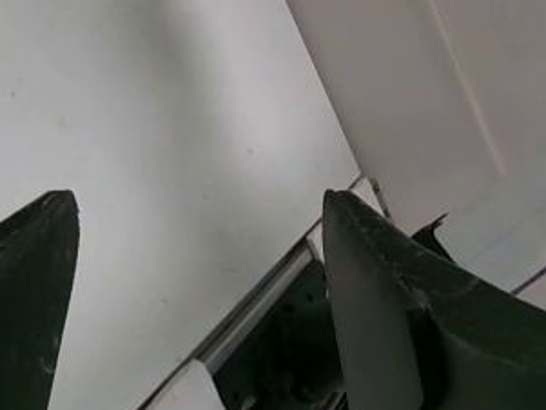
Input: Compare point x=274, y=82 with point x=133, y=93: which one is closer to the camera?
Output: point x=133, y=93
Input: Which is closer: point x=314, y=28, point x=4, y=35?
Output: point x=4, y=35
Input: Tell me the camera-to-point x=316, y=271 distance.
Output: approx. 593 millimeters
